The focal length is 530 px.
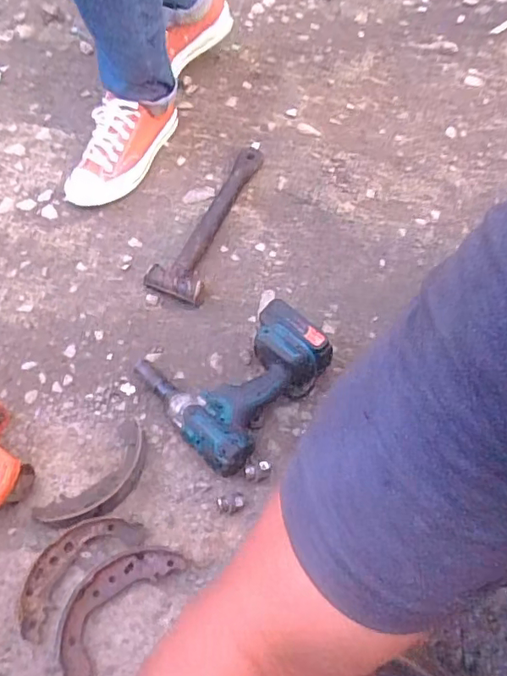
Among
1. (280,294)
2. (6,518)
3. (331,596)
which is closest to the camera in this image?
(331,596)

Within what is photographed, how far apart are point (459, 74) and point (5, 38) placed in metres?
0.920

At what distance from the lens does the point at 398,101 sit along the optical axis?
3.497ft

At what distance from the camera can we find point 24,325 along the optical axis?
0.840 m

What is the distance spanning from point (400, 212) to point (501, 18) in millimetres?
575

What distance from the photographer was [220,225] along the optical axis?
0.925 meters

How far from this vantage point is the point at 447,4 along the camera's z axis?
1196 millimetres

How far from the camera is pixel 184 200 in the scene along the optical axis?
0.962 meters

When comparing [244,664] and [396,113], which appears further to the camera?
[396,113]

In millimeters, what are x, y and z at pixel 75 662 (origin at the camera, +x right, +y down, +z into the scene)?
(-198, 362, 575)

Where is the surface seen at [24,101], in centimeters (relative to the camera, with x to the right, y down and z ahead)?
(-43.8, -45.0, 107.6)

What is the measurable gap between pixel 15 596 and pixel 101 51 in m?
0.813

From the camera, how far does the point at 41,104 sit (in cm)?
106.2

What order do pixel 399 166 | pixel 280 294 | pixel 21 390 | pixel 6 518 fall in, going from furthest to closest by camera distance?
1. pixel 399 166
2. pixel 280 294
3. pixel 21 390
4. pixel 6 518

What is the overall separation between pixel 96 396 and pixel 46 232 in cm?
32.5

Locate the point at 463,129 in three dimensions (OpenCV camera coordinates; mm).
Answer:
(393, -389, 1022)

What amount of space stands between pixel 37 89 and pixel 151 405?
70.7 cm

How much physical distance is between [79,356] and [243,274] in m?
0.287

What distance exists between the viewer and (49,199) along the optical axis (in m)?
0.964

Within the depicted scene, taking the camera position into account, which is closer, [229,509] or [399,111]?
[229,509]

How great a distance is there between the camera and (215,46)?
108.7cm

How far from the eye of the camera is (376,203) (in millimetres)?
958
